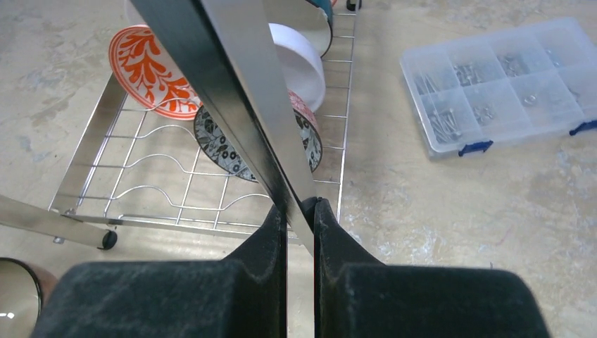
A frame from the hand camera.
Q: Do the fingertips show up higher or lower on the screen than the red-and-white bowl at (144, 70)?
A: lower
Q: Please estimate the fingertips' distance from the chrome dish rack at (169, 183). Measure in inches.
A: 11.0 in
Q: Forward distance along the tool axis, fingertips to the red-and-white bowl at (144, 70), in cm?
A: 21.9 cm
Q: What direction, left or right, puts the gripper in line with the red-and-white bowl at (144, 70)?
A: left
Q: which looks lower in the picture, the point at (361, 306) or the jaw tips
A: the point at (361, 306)
